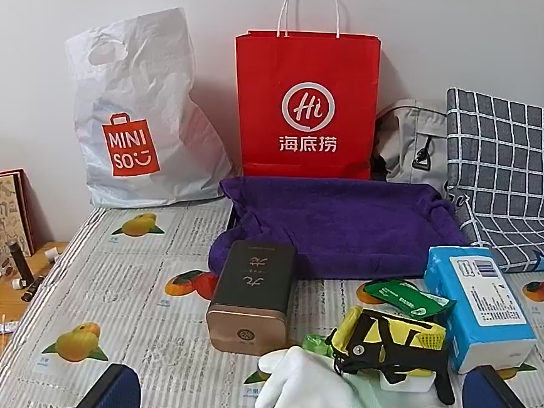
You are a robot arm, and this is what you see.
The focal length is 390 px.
Q1. A vertical partition drawn in the image halfway between the blue tissue pack and the white glove splits the picture in two. Which part holds the blue tissue pack: right or left?
A1. Right

Q2. True or false: from the camera, it is false that the white glove is right of the blue tissue pack?
A2. True

